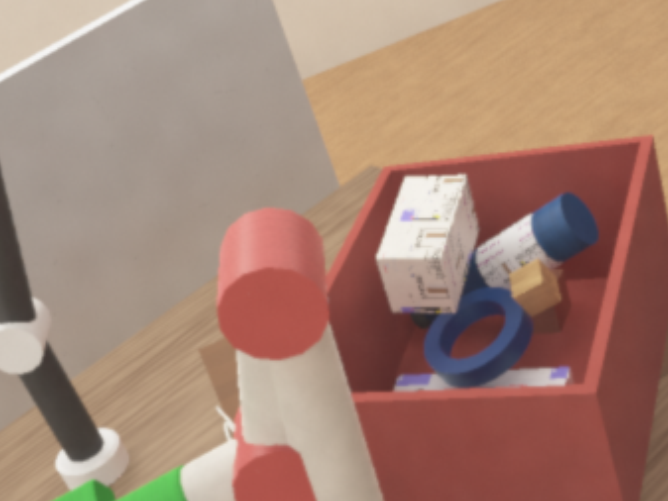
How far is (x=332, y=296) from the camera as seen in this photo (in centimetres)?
118.1

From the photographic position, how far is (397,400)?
0.998 metres

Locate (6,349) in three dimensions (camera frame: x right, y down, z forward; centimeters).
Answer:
(-32.6, 10.0, 121.7)

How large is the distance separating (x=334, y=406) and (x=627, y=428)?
1.092 ft

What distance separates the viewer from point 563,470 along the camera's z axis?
985 millimetres

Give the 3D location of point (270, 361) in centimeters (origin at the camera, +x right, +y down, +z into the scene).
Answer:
(-4.1, 7.3, 78.6)

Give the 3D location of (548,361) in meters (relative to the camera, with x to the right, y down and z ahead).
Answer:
(0.224, 0.116, 1.246)

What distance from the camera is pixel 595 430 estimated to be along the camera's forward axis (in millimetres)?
949

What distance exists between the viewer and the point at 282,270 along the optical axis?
2.408 feet

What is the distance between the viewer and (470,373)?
3.817 feet

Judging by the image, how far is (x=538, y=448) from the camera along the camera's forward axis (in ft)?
3.215

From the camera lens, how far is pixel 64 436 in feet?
4.224

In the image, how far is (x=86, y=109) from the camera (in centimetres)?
158.8
